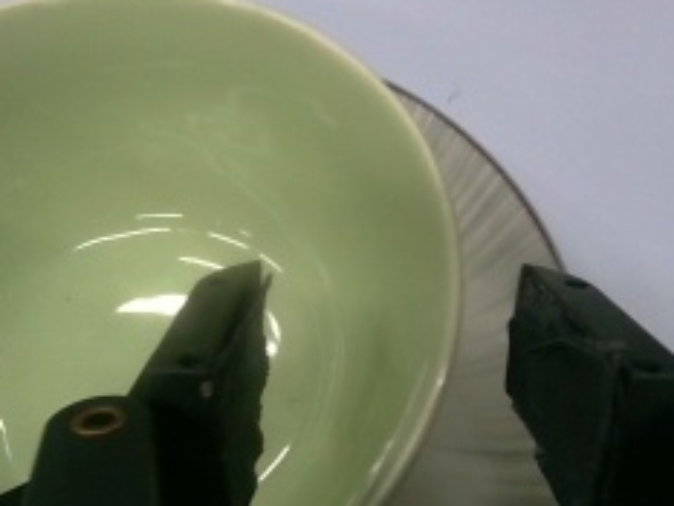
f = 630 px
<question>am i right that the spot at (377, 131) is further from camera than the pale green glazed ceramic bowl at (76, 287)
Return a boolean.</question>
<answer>false</answer>
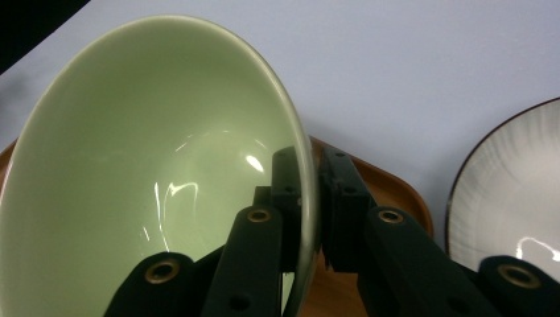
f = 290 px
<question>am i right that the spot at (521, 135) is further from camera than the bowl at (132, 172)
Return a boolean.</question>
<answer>false</answer>
